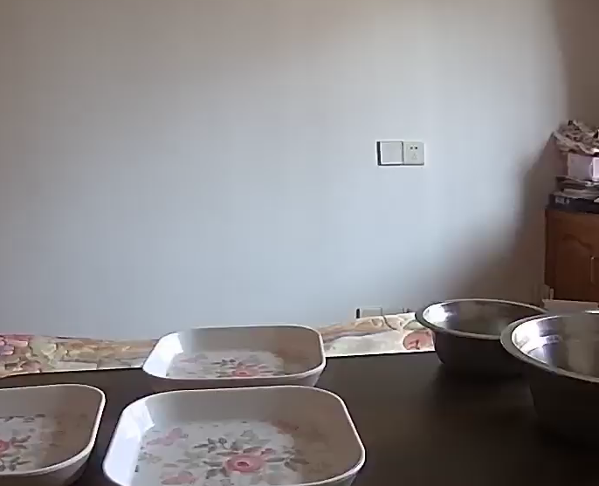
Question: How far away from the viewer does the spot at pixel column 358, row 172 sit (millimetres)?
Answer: 2296 millimetres

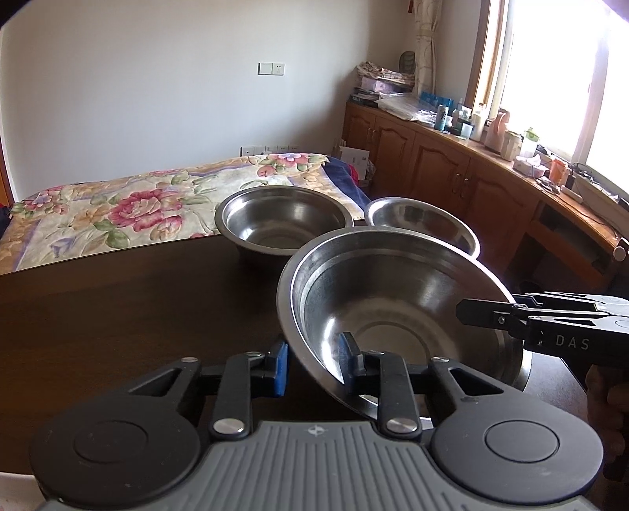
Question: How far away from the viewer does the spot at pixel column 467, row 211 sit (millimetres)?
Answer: 1215 millimetres

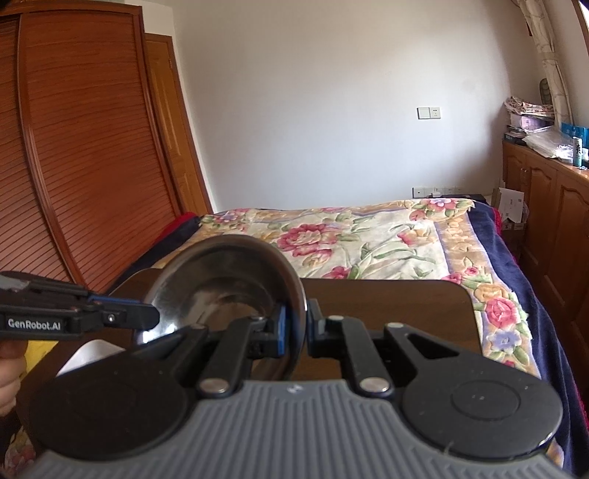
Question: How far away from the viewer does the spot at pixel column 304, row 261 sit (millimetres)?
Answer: 1011 millimetres

